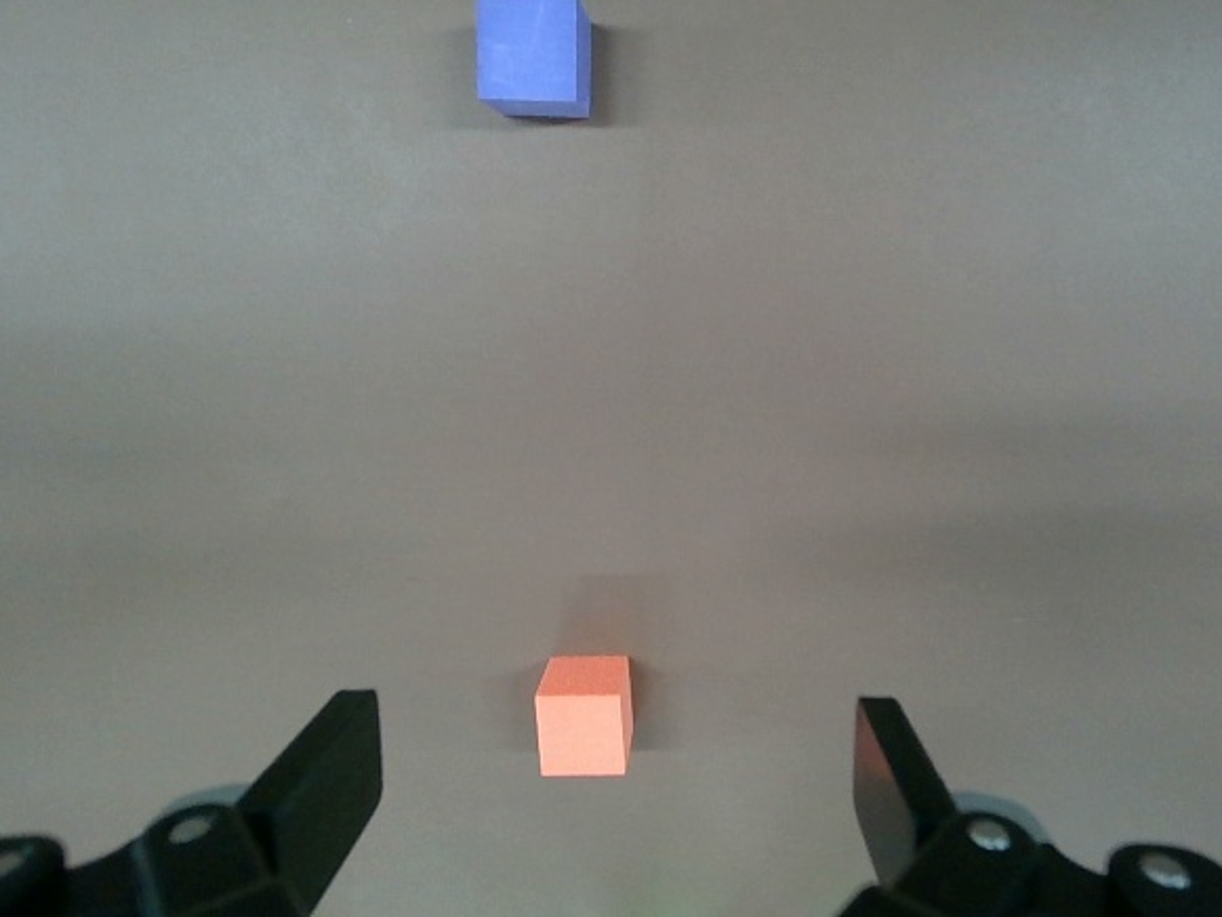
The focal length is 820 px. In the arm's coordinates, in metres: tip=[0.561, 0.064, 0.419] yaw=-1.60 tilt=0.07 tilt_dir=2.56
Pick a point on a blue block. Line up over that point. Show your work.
Blue block: pixel (531, 32)
Going straight down, the gripper lands at: (679, 395)
Error right in the picture ~ -0.084 m
Error up in the picture ~ 0.228 m
Picture right, in the arm's axes = (cos(yaw), sin(yaw)) = (cos(-1.60), sin(-1.60)) = (-0.029, -1.000)
Picture up, in the arm's axes = (-sin(yaw), cos(yaw)) = (1.000, -0.029)
Move = error right * picture right + error up * picture up = -0.084 * (-0.029, -1.000) + 0.228 * (1.000, -0.029) = (0.230, 0.077) m
Goal = tip + move = (0.561, 0.064) + (0.230, 0.077) = (0.791, 0.141) m
Distance to move = sqrt(0.230**2 + 0.077**2) = 0.243 m
Already lined up (within 0.02 m)? 0.243 >= 0.02, so no
